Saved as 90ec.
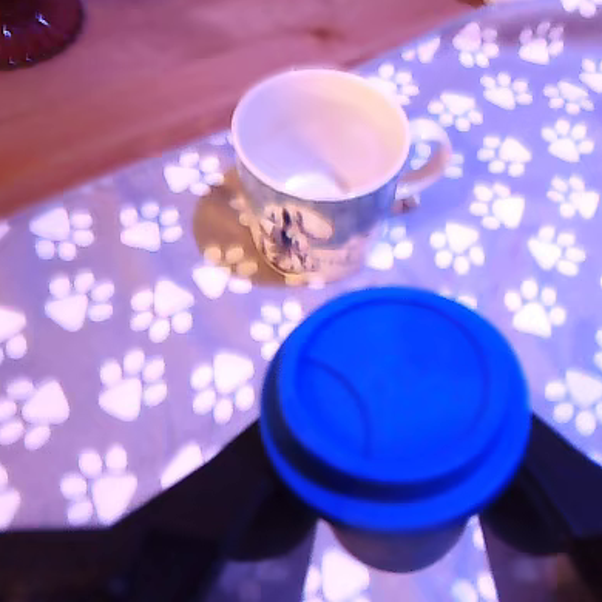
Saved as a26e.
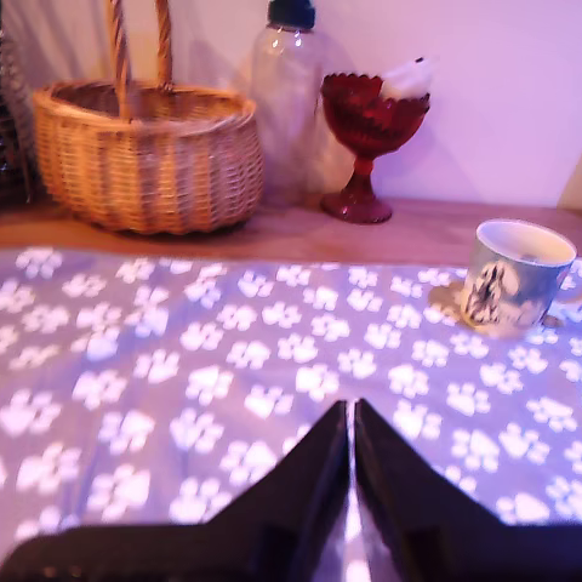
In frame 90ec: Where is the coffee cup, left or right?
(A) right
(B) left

A

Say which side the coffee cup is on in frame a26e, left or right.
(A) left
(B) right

B

